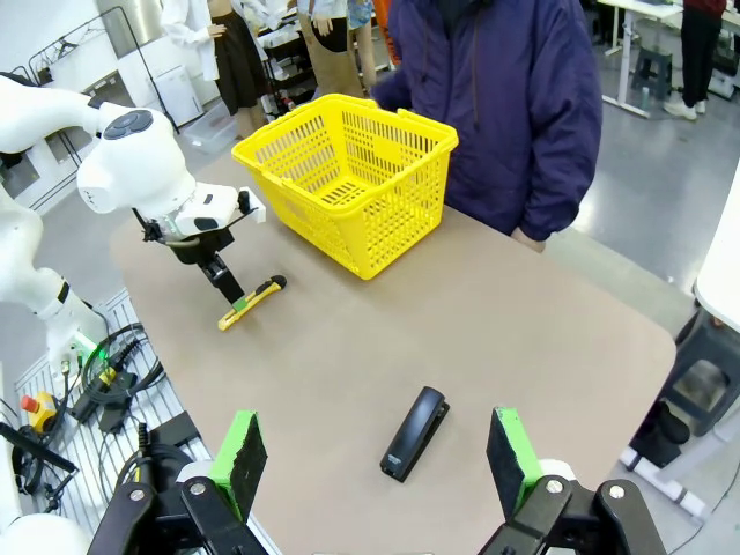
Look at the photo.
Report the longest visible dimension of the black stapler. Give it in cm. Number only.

11.5

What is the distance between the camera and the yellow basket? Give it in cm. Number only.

89.9

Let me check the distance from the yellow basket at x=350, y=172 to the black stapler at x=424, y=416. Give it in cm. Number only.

59.5

